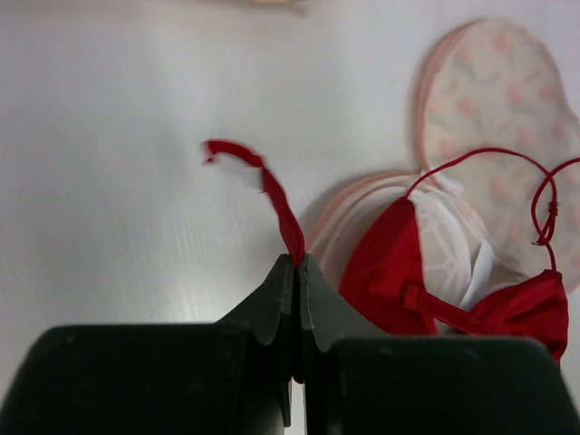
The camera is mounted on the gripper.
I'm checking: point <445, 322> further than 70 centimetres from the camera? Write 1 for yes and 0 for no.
0
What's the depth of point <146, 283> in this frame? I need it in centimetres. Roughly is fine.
Roughly 24 centimetres.
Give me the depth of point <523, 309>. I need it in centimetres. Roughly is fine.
Roughly 31 centimetres.
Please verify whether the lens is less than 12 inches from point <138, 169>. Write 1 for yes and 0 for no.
1
